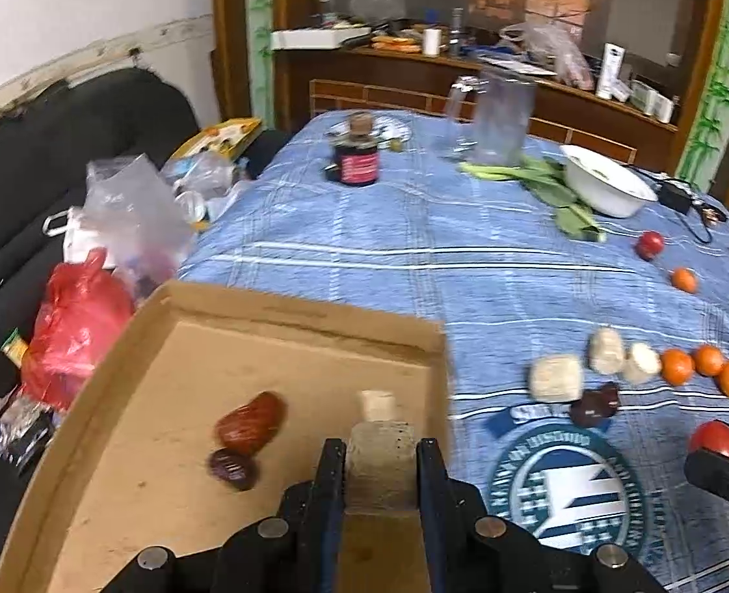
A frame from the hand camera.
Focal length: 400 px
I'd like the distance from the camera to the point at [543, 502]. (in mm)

The point at [543, 502] sits about 197 millimetres away.

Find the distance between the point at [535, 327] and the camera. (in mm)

The point at [535, 327] sits about 301 millimetres away.

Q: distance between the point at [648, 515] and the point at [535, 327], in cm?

Around 17.2 centimetres.

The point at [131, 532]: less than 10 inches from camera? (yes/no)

Yes

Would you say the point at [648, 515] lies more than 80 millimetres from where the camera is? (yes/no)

Yes

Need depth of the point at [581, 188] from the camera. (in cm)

It's roughly 46.1 centimetres from the lens.

